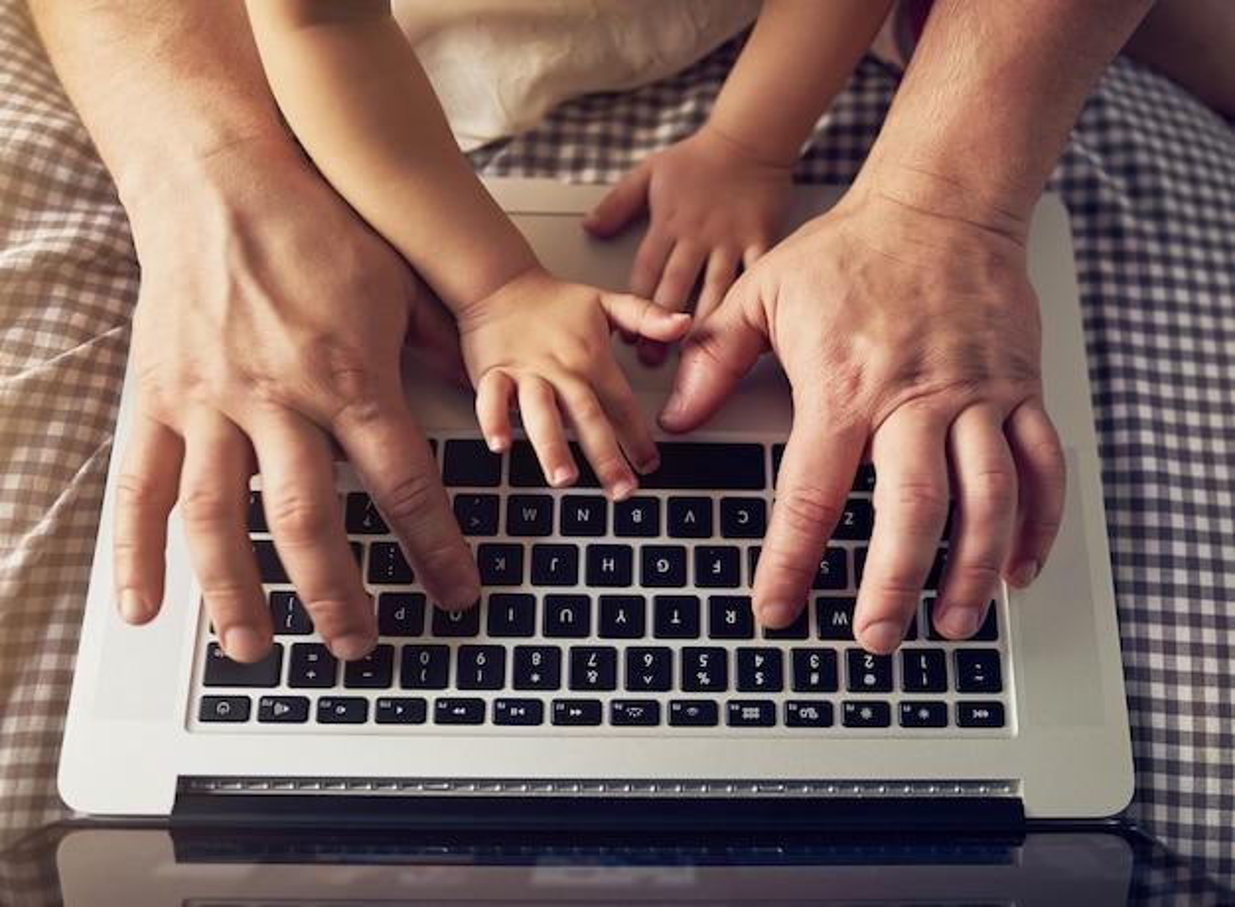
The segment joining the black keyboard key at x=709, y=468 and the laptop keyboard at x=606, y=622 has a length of 6.7 cm.
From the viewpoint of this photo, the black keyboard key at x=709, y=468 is 61.6 cm away.
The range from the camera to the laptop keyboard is 59.6 cm.
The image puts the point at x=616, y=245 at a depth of 66.9 cm.
